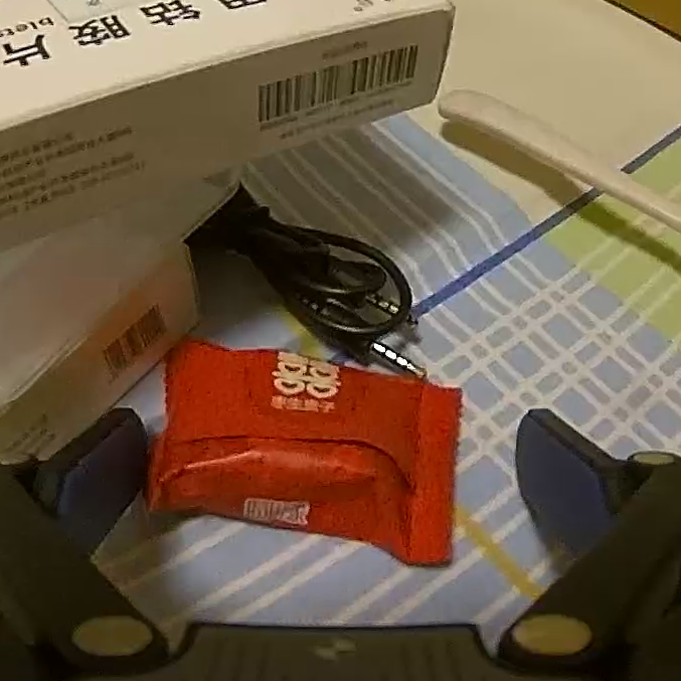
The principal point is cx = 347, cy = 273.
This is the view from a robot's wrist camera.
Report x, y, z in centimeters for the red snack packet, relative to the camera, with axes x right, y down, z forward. (-1.1, 3.9, 14.3)
